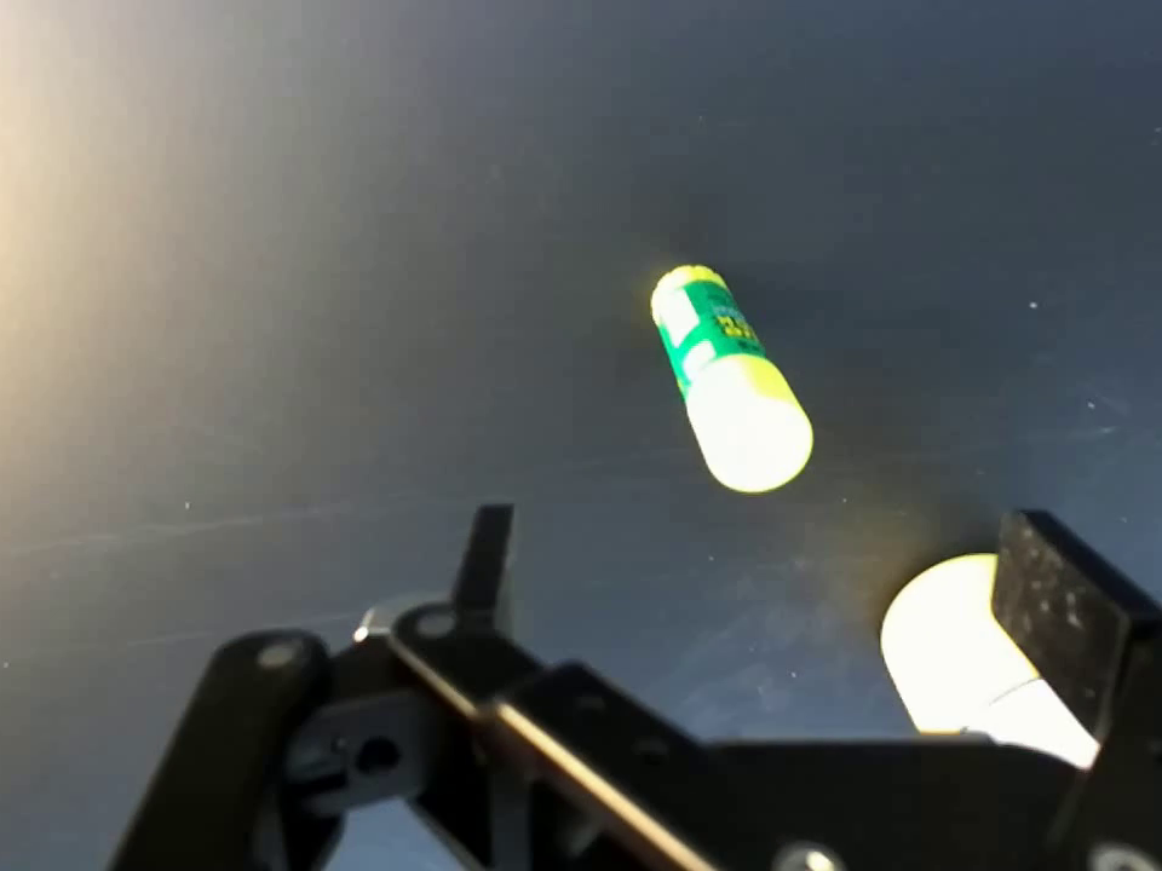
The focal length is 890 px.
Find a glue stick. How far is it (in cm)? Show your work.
Location: (728, 369)
Endpoints: (682, 395), (770, 360)
Span in the image = √((770 - 682)² + (395 - 360)²) = 95 px
Real span ≈ 2.9 cm
Depth = focal length × real span / span in the image = 890 × 2.9 / 95 = 27.2 cm
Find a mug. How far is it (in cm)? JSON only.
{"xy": [959, 647], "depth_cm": 38.3}
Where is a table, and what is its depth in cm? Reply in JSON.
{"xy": [300, 267], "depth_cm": 33.5}
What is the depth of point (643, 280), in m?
0.348
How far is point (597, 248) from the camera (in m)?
0.341
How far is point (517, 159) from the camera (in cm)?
32.2
